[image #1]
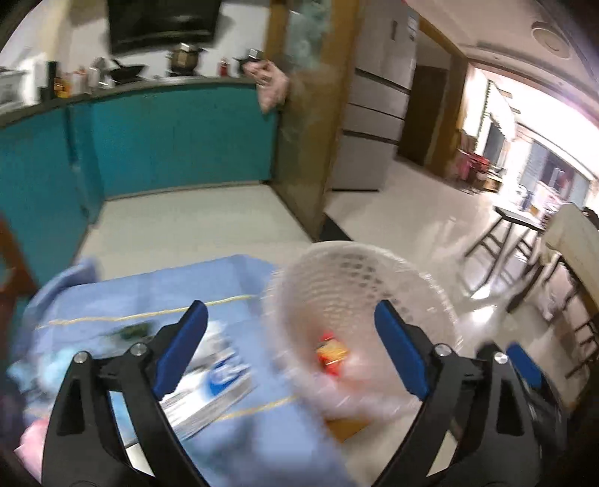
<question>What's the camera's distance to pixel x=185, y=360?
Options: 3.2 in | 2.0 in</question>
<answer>3.2 in</answer>
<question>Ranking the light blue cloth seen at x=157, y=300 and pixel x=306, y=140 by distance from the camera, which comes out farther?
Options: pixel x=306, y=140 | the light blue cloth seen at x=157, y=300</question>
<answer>pixel x=306, y=140</answer>
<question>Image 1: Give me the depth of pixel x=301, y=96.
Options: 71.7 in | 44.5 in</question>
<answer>44.5 in</answer>
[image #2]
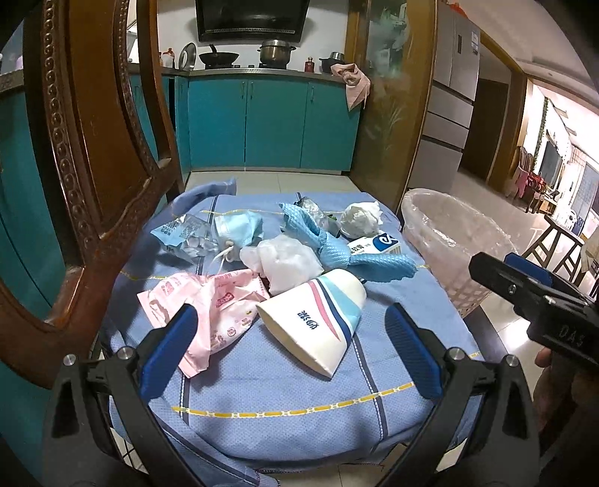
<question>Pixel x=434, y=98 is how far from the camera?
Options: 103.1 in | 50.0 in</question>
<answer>50.0 in</answer>
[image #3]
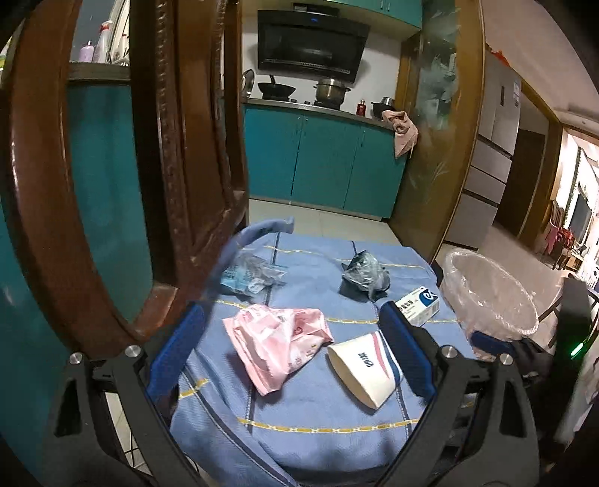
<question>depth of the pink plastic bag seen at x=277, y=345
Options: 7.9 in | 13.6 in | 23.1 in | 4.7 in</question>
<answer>7.9 in</answer>
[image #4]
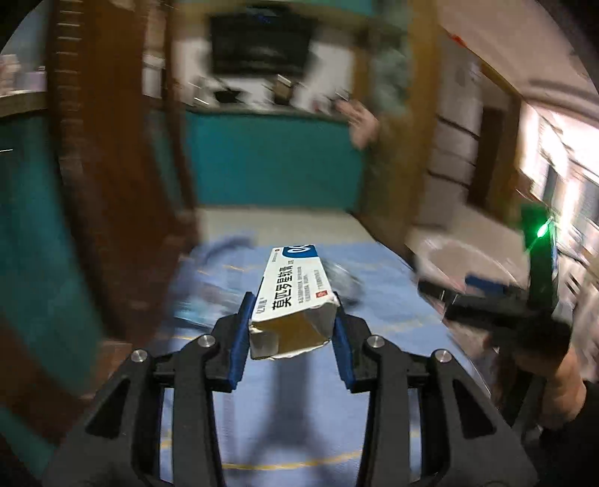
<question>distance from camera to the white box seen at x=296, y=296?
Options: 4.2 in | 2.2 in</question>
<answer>4.2 in</answer>
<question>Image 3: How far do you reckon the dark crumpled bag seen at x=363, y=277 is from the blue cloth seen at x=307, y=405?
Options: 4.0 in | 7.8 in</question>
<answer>7.8 in</answer>
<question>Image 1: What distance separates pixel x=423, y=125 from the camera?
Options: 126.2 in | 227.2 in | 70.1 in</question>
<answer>126.2 in</answer>
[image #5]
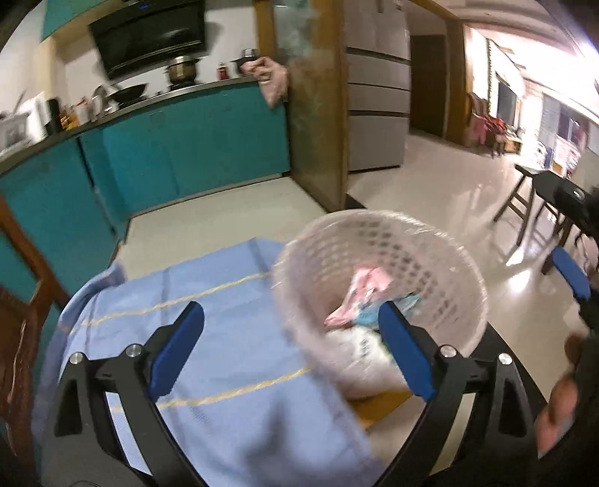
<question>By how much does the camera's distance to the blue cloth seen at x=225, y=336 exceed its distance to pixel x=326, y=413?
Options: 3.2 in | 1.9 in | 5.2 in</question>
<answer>3.2 in</answer>
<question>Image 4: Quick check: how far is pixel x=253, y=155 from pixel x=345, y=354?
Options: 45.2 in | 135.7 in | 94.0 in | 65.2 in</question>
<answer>65.2 in</answer>
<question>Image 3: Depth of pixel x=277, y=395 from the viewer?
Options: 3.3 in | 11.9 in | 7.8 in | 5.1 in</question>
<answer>7.8 in</answer>
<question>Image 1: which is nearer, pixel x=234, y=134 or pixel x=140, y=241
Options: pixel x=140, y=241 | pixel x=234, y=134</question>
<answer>pixel x=140, y=241</answer>
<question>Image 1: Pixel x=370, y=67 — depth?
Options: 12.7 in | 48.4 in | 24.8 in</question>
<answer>48.4 in</answer>
